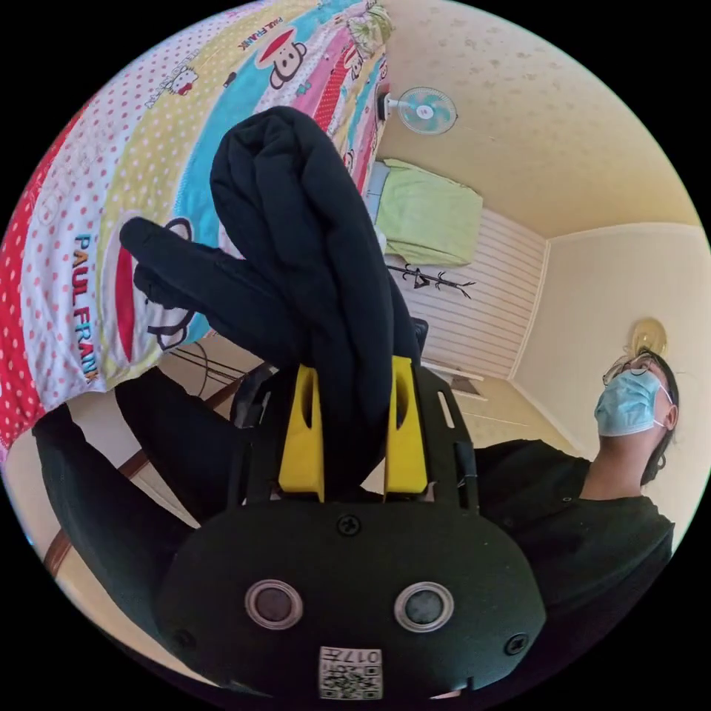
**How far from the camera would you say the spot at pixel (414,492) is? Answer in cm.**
It's about 6.0 cm away.

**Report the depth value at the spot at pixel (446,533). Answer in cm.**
The depth is 4.2 cm.

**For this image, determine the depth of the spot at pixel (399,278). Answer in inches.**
Estimated at 70.0 in.

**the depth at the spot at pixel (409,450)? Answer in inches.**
Estimated at 2.8 in.

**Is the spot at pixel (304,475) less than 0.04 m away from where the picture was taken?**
no

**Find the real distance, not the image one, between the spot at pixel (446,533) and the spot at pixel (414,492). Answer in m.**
Approximately 0.019 m.

